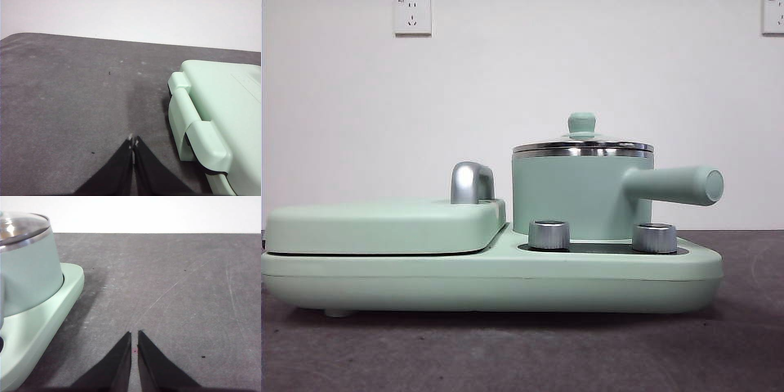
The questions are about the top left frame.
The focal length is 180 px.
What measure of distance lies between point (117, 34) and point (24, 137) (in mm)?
515

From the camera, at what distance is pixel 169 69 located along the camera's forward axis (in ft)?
1.666

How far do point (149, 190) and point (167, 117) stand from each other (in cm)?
26.4

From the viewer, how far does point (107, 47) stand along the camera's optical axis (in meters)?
0.606

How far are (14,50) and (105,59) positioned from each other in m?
0.250

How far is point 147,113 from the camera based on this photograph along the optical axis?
333 millimetres

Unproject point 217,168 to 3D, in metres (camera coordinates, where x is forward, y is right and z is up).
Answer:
(0.175, 0.079, -0.066)

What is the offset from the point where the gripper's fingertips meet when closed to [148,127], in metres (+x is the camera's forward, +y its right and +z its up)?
(0.180, 0.024, -0.018)

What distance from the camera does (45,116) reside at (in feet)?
0.984

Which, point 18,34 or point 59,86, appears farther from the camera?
point 18,34

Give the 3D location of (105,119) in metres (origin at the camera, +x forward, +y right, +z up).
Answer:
(0.310, -0.047, -0.035)

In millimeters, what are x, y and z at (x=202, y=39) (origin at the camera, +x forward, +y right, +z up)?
(704, 260, 222)

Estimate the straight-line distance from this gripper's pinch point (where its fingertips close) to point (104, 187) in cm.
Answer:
5.5

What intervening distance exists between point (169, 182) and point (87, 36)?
67.8 cm

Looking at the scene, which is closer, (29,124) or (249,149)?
(249,149)

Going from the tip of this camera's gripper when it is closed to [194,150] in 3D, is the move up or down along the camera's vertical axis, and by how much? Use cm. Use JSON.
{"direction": "down", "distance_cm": 2.5}

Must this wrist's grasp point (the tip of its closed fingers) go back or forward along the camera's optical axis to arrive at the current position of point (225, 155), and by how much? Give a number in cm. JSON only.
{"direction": "forward", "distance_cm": 4.8}

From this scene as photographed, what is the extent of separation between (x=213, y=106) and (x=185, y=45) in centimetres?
54.6

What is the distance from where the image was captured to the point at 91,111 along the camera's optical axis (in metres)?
0.322

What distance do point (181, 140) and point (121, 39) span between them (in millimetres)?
536

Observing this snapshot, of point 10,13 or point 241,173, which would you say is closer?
point 241,173

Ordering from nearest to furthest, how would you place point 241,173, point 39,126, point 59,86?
point 241,173
point 39,126
point 59,86

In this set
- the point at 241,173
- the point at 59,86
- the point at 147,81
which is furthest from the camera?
the point at 147,81

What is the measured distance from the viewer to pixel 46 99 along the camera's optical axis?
34.0 centimetres

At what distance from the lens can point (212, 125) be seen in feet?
0.666

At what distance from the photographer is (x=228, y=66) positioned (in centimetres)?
32.5

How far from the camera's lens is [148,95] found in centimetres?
38.4
